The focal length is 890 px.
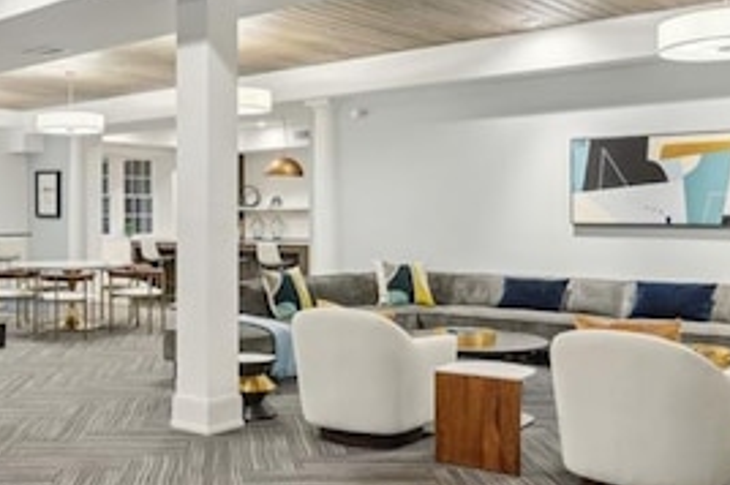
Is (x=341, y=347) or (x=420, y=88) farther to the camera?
(x=420, y=88)

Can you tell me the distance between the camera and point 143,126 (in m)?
12.2

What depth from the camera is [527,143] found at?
9320 mm

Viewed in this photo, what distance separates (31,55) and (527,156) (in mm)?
4976

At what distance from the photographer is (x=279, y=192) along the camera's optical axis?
50.6 ft

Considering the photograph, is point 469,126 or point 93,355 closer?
point 93,355

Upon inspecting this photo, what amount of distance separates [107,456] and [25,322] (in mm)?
6390

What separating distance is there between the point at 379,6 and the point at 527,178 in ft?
9.57

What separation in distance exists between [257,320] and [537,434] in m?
2.62

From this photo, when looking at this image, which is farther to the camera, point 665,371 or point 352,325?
point 352,325

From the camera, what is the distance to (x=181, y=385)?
17.9ft

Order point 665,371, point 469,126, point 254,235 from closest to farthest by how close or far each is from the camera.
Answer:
1. point 665,371
2. point 469,126
3. point 254,235

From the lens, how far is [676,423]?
4096mm

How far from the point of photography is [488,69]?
8698 millimetres

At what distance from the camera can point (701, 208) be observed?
835cm

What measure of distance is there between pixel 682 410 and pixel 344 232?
6748 mm

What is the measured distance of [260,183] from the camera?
51.1ft

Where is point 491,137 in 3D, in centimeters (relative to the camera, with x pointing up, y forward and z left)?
(110, 954, -128)

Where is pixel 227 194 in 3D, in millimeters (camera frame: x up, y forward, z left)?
(293, 5364, 851)

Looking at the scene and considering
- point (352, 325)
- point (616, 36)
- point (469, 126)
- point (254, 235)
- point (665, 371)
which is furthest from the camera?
point (254, 235)

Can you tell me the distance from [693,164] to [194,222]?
5000mm

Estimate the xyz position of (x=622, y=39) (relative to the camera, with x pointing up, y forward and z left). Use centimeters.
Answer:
(175, 797, -216)

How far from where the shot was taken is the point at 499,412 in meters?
4.72
